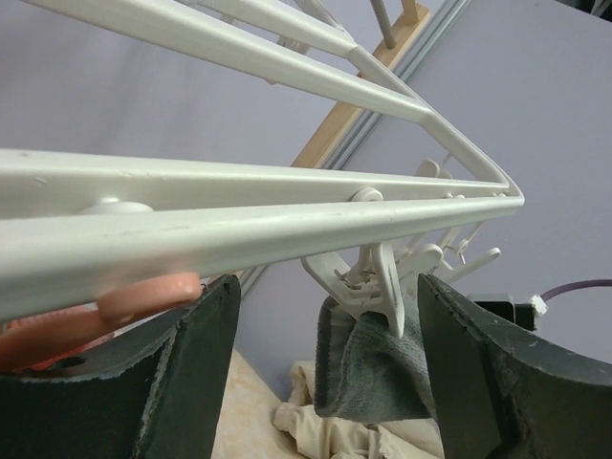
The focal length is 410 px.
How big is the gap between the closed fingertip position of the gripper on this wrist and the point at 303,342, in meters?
0.774

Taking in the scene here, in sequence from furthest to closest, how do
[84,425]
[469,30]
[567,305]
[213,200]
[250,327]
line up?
[250,327]
[469,30]
[567,305]
[213,200]
[84,425]

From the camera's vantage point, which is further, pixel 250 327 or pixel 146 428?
pixel 250 327

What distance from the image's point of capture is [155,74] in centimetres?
48.3

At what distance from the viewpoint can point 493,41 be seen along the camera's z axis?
0.792m

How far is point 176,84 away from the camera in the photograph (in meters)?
0.512

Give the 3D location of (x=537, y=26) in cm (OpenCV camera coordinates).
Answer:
(44.3, -38.8, 75.9)

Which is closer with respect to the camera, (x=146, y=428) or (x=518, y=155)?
(x=146, y=428)

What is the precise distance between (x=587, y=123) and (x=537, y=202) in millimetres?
162

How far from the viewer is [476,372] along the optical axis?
3.40 inches

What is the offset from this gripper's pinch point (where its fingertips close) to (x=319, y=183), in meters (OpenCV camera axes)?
(-0.004, -0.032, -0.037)

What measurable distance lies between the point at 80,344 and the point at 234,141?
594 mm

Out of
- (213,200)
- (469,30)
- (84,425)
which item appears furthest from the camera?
(469,30)

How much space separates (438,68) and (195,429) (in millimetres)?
876

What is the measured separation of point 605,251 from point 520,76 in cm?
35.6

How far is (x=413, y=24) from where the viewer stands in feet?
1.316

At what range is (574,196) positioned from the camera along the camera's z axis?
2.281 ft

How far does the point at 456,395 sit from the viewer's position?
0.101m

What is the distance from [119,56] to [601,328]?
797 millimetres

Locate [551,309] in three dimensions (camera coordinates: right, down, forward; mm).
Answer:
(425, 138, 689)

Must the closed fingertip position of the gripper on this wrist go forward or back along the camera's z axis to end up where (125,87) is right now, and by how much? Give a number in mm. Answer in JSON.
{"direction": "forward", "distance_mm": 319}

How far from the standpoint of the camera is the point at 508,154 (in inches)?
29.61

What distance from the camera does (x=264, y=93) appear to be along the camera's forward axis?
0.631 meters

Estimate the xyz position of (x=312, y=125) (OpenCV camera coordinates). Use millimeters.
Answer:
(12, -194, 773)

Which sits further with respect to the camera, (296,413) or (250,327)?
(250,327)

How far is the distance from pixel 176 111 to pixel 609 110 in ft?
2.345

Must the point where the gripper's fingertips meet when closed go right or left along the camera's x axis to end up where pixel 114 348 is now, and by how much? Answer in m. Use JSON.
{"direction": "left", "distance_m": 0.046}
